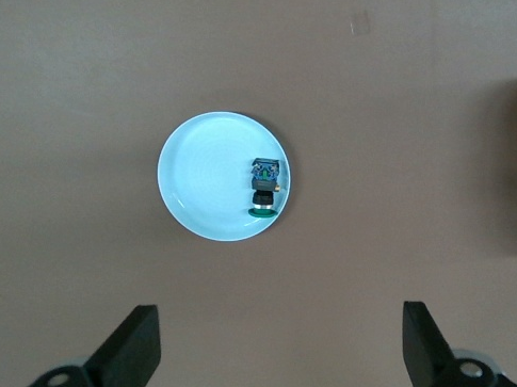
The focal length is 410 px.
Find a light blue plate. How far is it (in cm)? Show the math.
Pixel: (207, 157)
Edge pixels: (158, 176), (289, 176)
Apparent size = 289 − 158 = 131 px
Physical size ≈ 18.2 cm
Distance = focal length × physical size / apparent size = 410 × 18.2 / 131 = 57.0 cm
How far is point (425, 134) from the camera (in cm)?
56.5
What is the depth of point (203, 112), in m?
0.569
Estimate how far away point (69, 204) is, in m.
0.600
